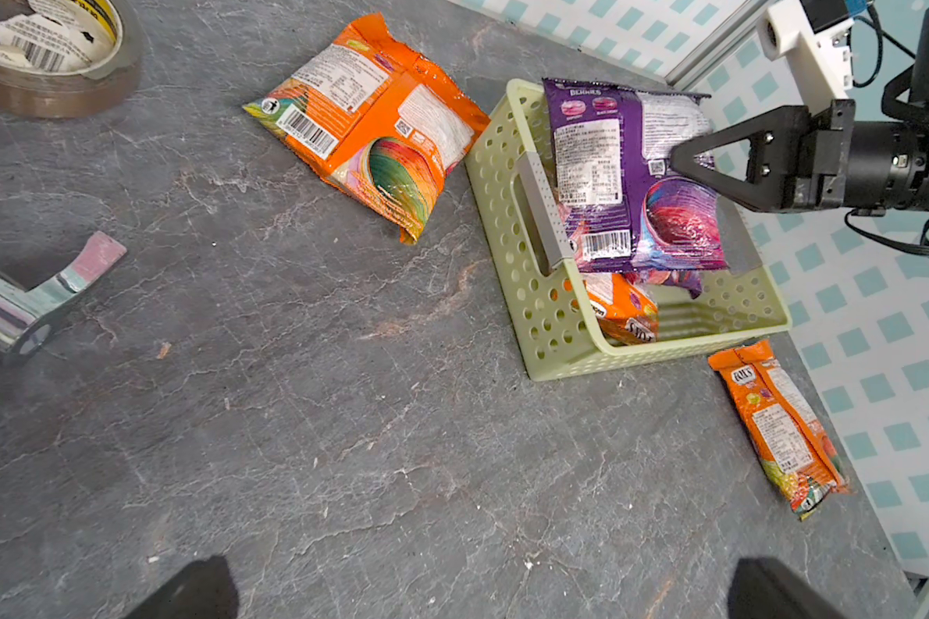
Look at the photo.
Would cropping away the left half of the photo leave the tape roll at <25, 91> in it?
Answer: No.
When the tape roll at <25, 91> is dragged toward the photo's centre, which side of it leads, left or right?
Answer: Right.
